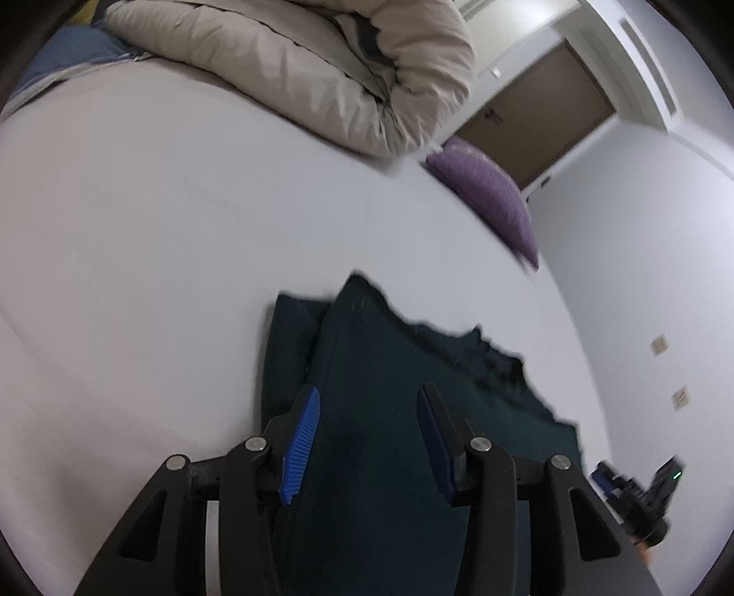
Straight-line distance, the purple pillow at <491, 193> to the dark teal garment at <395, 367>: 62 cm.
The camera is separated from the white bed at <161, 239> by 15 cm.
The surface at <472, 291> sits 40 cm from the camera.
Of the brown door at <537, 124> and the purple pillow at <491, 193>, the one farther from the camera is the brown door.
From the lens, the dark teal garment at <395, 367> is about 21 cm away.
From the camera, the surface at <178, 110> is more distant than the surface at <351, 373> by 4 cm.
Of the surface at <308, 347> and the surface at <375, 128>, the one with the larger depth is the surface at <375, 128>.
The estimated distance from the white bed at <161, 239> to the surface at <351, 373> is 17 cm.
